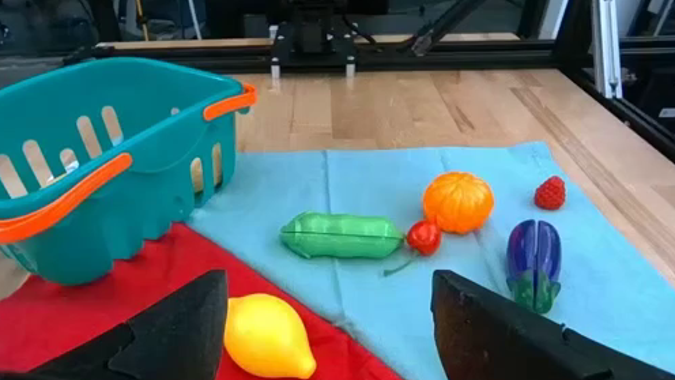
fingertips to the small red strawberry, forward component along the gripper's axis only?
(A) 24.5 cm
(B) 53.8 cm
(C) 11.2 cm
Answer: (A)
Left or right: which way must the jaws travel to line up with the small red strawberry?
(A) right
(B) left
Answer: (A)
